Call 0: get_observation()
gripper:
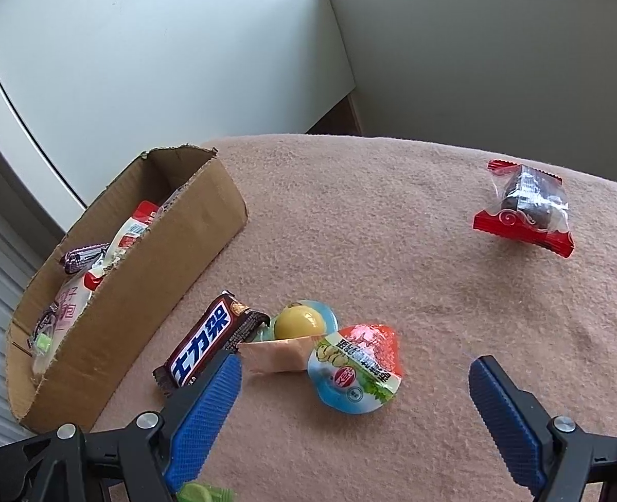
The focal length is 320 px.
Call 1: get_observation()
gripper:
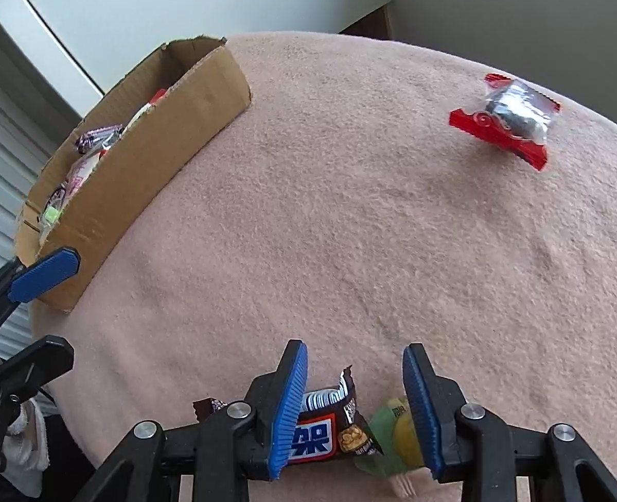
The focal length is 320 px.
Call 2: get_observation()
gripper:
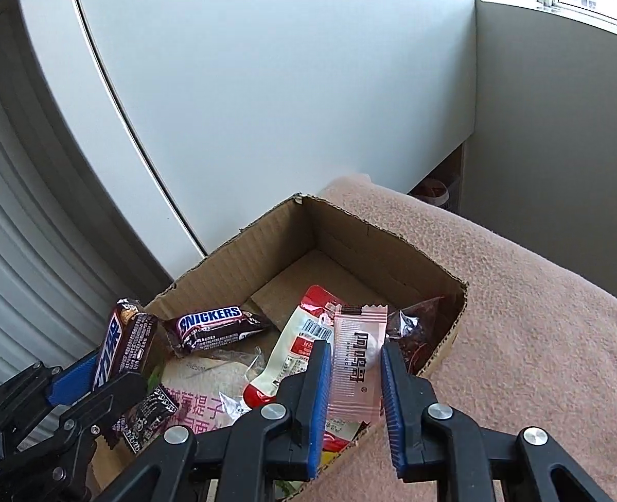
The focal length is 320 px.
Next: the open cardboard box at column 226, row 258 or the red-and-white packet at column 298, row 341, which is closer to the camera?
the red-and-white packet

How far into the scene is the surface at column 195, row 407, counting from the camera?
6.6 in

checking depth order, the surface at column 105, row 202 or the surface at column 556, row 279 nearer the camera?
the surface at column 556, row 279

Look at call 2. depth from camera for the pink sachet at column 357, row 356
4.8 in

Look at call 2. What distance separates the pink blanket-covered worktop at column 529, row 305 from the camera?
7.8 in

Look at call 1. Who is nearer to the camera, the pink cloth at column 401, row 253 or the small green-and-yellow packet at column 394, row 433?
the small green-and-yellow packet

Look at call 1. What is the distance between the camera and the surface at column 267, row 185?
7.3 in

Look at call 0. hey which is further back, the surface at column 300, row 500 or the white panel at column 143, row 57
the white panel at column 143, row 57

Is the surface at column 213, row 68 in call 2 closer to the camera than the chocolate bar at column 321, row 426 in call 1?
no

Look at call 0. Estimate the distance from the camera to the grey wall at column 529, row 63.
15.9 in

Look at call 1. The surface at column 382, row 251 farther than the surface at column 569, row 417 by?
2.4 in

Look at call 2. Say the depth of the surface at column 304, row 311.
8.4 in

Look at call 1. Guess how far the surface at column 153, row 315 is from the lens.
6.7 in

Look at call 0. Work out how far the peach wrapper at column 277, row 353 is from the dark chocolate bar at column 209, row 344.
1.7 in

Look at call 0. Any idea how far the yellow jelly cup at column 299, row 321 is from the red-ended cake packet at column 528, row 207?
5.1 in

